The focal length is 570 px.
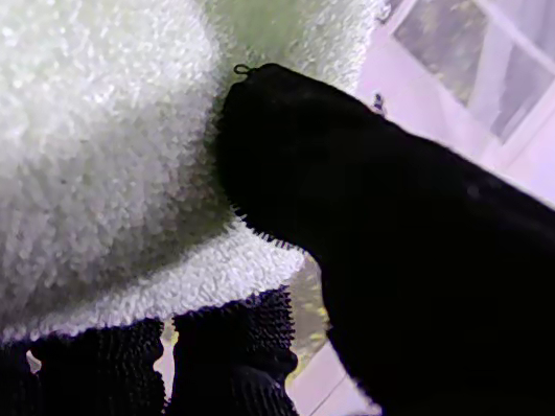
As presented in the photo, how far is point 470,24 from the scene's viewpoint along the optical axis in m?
0.608

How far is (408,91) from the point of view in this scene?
592 millimetres

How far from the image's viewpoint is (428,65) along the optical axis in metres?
0.596

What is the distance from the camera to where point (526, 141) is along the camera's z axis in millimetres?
663

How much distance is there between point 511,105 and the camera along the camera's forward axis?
0.647 metres

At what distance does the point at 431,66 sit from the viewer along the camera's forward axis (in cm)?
59.8
